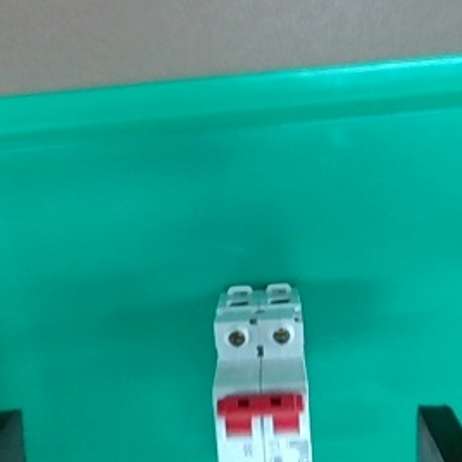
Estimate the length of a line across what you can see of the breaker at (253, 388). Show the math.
Actual size ≈ 3.5 cm
Edges: (214, 391), (307, 386)
Apparent size = √((307 − 214)² + (391 − 386)²) = 93 px
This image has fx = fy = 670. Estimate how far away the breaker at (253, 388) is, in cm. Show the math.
Depth = focal length × actual size ÷ apparent size = 670 × 3.5 ÷ 93 = 25.2 cm
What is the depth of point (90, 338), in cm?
31.1
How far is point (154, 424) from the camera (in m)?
0.319
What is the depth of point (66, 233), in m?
0.301
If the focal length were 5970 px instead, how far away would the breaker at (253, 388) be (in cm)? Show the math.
Depth = focal length × actual size ÷ apparent size = 5970 × 3.5 ÷ 93 = 224.7 cm
